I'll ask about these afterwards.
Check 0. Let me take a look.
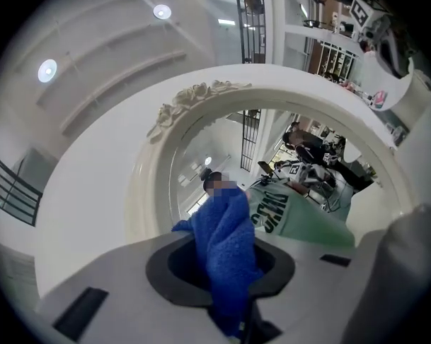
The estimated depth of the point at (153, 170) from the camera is 12.9 cm.
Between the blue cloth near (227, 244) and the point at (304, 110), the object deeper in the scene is the point at (304, 110).
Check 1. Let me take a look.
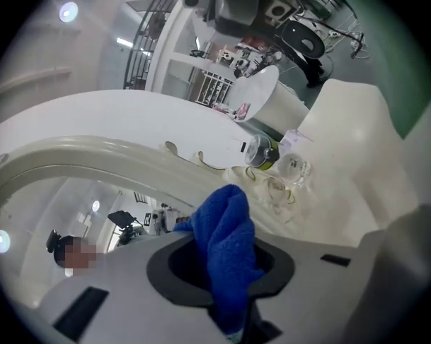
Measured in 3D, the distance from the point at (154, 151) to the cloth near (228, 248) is 15.7 cm.
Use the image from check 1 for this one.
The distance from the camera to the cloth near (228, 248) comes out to 6.2 cm.
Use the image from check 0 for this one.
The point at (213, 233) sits 7.6 cm from the camera.
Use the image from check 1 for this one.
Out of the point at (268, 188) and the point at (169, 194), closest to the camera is the point at (169, 194).
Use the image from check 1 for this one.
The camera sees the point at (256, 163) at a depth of 17.1 cm.
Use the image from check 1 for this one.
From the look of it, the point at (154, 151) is 14.9 cm from the camera.
